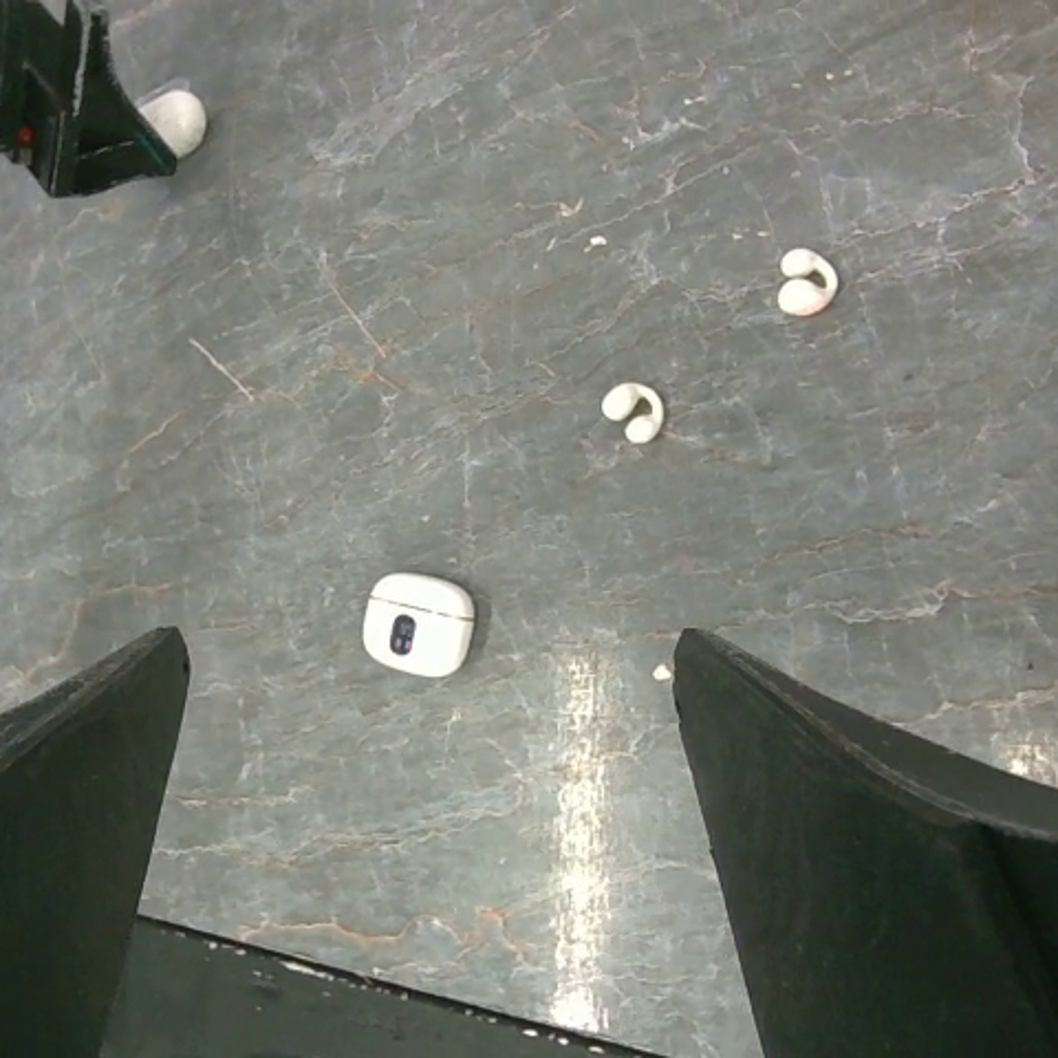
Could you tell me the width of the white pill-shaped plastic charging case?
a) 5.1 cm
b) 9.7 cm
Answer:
a
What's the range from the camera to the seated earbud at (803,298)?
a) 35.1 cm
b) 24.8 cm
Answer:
a
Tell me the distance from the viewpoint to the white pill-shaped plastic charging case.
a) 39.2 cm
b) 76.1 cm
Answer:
a
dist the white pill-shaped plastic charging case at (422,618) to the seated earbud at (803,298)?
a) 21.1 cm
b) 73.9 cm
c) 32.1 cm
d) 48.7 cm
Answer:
a
